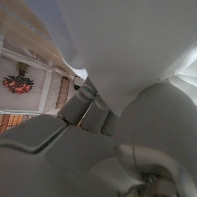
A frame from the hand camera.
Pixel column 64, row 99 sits 70.3 cm from the camera.
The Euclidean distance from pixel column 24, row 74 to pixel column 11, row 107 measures 12.7 cm.
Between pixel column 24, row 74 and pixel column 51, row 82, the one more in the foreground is pixel column 24, row 74.
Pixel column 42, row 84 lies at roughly 60.3 cm from the camera.
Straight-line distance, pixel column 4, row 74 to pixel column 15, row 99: 9.0 cm.
